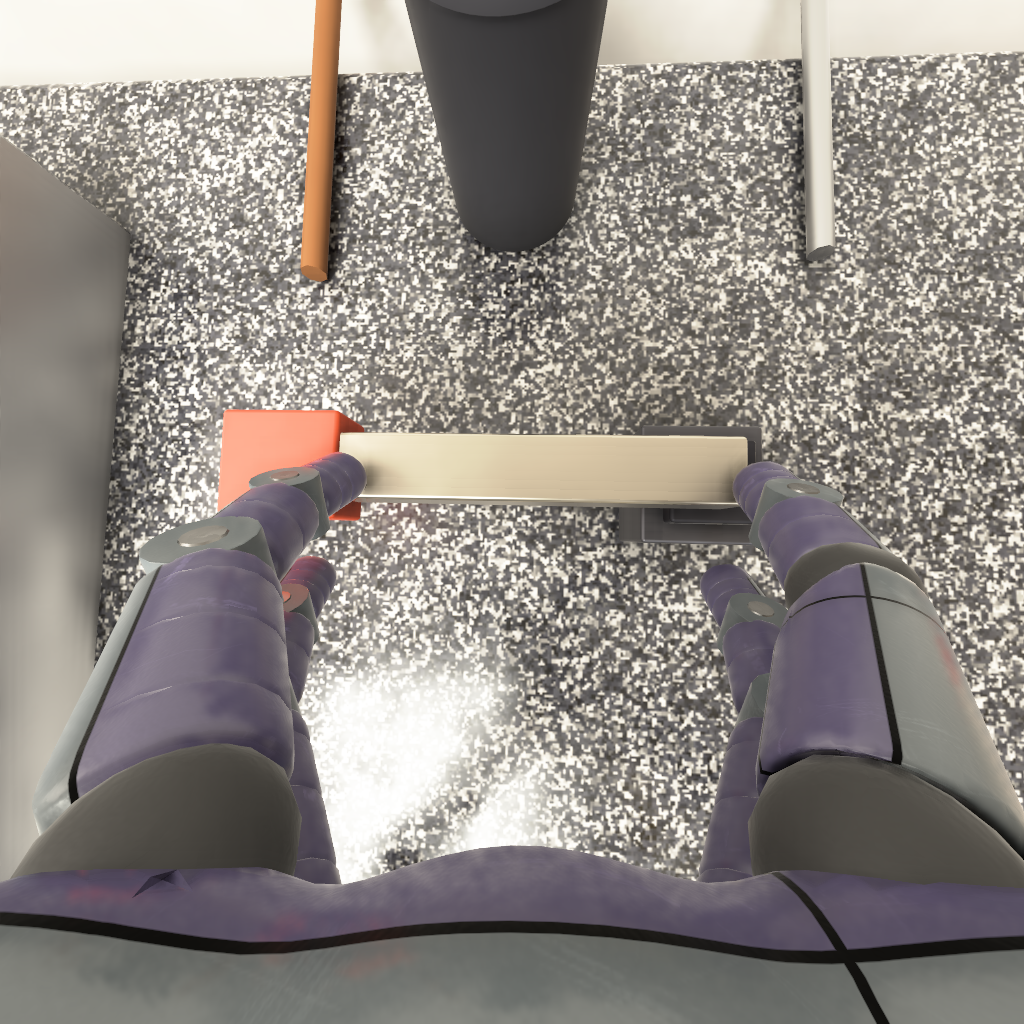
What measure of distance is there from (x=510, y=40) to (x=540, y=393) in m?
0.146

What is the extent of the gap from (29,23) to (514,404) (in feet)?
1.796

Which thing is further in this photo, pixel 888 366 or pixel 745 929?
pixel 888 366

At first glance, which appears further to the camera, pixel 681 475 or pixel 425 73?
pixel 425 73

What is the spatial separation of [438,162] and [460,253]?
0.067 metres

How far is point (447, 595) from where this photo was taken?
0.242 metres

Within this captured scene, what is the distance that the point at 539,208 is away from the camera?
0.222m

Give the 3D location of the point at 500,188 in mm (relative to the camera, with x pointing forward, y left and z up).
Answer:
(205, 6, 175)

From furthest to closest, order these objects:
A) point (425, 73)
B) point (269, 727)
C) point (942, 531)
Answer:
point (942, 531), point (425, 73), point (269, 727)

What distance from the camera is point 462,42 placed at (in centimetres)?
14.5

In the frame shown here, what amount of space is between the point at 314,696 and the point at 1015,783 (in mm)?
421

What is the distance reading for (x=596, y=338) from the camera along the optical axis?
248 millimetres

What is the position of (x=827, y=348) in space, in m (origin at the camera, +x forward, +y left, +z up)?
(0.241, -0.200, 0.104)

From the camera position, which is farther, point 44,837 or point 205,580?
point 205,580

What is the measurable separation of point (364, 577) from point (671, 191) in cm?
32.4

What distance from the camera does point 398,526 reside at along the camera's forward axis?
0.246m

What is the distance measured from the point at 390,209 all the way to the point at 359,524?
0.216 m

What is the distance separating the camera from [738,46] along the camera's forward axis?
330 mm

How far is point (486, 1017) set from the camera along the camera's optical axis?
0.063 ft

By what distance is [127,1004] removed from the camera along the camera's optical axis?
0.073ft

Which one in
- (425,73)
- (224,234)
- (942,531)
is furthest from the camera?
(224,234)

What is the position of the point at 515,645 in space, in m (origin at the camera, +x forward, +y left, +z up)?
(0.239, -0.002, -0.084)

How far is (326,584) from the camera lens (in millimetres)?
153
